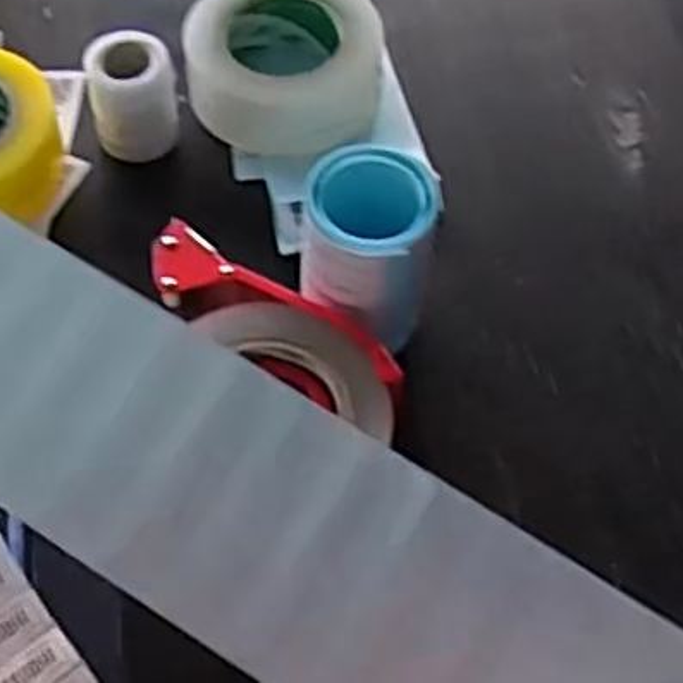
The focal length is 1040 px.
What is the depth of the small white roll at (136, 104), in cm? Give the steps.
Edge pixels: (130, 29), (130, 163)
Real size ≈ 8.3 cm
Apparent size = 163 - 29 = 134 px
Distance from the camera = focal length · real size / apparent size = 1040 · 8.3 / 134 = 64.4 cm
